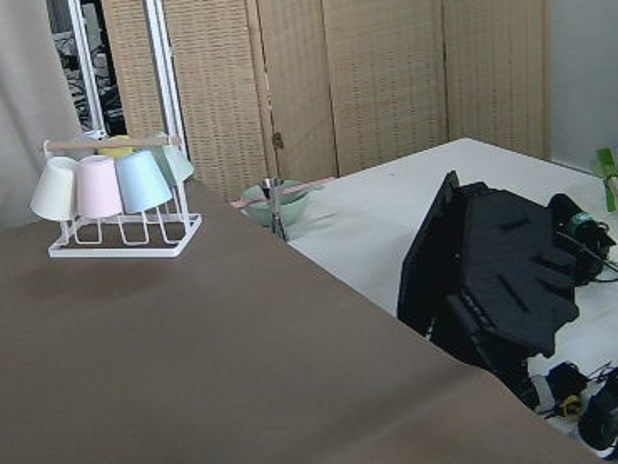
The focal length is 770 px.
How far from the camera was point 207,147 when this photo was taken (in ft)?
6.603

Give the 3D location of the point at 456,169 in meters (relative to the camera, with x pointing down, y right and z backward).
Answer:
(-0.135, 0.312, -1.672)

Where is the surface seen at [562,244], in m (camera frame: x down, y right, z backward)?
(0.016, 0.365, -1.167)

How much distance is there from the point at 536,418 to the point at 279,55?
140.4 cm

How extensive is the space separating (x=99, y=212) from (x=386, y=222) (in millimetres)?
559

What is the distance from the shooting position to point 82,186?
1.156 metres

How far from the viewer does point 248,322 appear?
100.3 centimetres

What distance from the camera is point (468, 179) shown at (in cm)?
160.6

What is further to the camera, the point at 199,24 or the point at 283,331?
the point at 199,24

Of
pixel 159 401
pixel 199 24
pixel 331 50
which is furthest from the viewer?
pixel 331 50

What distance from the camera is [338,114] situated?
238.4 centimetres

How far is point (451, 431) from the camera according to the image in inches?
30.88

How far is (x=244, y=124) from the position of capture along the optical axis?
6.521 feet

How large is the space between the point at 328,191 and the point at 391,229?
0.242m

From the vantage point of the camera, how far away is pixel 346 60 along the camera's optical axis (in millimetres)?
2332

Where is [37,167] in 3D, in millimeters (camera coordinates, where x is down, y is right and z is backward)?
(-163, -696, -1924)

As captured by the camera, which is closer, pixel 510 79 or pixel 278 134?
pixel 278 134

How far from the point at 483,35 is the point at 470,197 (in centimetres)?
158.7

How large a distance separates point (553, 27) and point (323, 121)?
42.23 inches

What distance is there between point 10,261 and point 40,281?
11.8 cm

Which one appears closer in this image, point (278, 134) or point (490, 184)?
point (490, 184)

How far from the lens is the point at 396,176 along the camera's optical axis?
1.674 m

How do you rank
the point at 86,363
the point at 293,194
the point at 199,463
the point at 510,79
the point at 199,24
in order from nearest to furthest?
the point at 199,463 < the point at 86,363 < the point at 293,194 < the point at 199,24 < the point at 510,79
